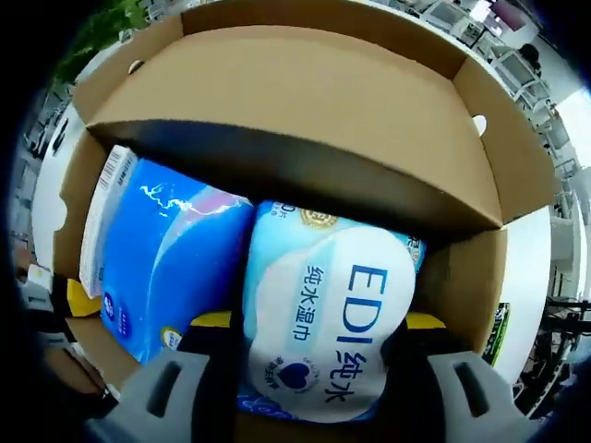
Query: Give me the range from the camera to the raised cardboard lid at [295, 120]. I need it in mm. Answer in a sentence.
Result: From where the picture was taken, the raised cardboard lid at [295, 120] is about 61 mm away.
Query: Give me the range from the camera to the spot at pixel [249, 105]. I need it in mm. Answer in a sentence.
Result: From where the picture was taken, the spot at pixel [249, 105] is about 62 mm away.
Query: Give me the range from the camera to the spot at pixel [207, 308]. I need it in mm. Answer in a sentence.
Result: From where the picture was taken, the spot at pixel [207, 308] is about 88 mm away.
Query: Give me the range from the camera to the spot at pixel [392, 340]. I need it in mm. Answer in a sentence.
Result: From where the picture was taken, the spot at pixel [392, 340] is about 76 mm away.
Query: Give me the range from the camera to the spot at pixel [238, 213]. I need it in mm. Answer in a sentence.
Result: From where the picture was taken, the spot at pixel [238, 213] is about 97 mm away.
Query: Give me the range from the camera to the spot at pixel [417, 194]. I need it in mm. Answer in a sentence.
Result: From where the picture was taken, the spot at pixel [417, 194] is about 67 mm away.
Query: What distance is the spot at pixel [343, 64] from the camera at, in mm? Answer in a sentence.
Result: In this image, the depth of the spot at pixel [343, 64] is roughly 80 mm.
